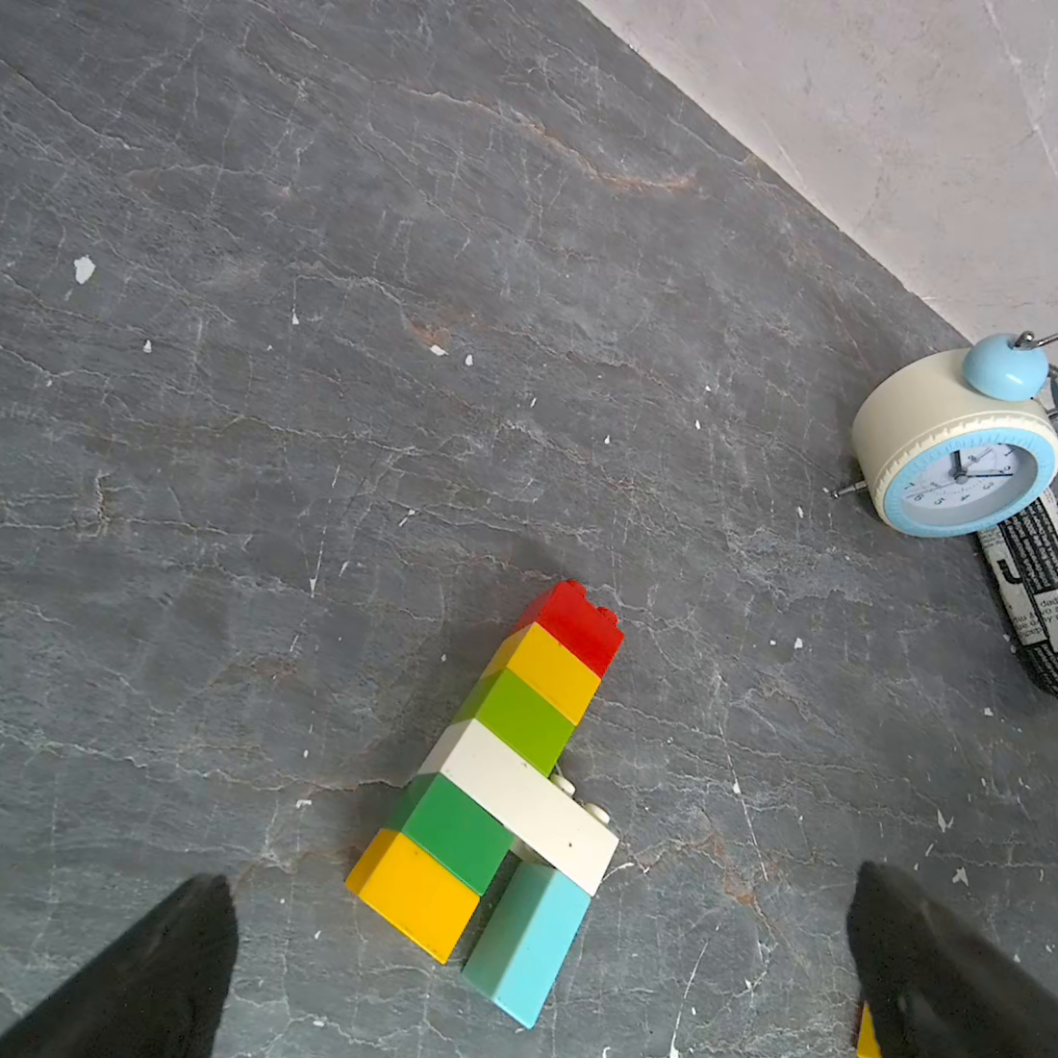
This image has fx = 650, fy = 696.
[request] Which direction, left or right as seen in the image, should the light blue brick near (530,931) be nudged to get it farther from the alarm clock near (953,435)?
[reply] left
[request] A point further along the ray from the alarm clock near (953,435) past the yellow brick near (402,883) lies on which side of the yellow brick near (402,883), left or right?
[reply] left
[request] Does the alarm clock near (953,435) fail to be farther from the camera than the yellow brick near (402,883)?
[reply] no
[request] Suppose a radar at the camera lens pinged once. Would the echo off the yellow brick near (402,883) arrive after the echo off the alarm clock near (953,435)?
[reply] no
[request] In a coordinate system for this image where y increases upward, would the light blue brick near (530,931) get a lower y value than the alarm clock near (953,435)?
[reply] yes
